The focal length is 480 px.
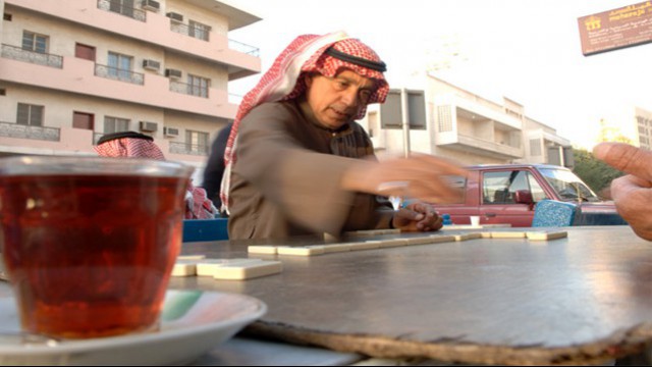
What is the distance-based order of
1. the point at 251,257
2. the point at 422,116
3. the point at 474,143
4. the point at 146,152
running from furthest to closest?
the point at 474,143 → the point at 422,116 → the point at 146,152 → the point at 251,257

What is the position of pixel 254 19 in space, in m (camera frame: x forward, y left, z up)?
(22.30, 3.31, 7.53)

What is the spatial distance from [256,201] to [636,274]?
150 centimetres

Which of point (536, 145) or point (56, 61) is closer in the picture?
point (56, 61)

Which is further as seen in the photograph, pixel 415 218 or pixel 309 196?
pixel 415 218

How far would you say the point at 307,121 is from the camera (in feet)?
7.22

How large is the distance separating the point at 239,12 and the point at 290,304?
22.8 m

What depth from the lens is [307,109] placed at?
7.30 ft

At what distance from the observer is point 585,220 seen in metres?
4.59

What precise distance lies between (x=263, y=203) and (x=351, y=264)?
1152 mm

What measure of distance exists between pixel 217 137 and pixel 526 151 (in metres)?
34.0

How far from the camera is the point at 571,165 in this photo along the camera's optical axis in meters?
9.70

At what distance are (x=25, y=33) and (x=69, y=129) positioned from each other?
3.42m

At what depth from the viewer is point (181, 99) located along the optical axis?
19.6 m

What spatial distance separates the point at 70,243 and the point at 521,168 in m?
6.84

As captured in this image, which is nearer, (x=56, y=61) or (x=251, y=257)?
(x=251, y=257)

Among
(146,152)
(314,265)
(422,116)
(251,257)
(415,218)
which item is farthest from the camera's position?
(422,116)

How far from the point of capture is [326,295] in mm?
578

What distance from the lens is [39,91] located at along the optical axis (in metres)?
16.1

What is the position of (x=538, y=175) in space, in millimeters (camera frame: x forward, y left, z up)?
(6391, -2803, 101)

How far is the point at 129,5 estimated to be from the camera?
61.5 ft

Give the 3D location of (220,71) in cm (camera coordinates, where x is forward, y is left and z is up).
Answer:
(2188, 476, 504)

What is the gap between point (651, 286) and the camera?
1.94 ft
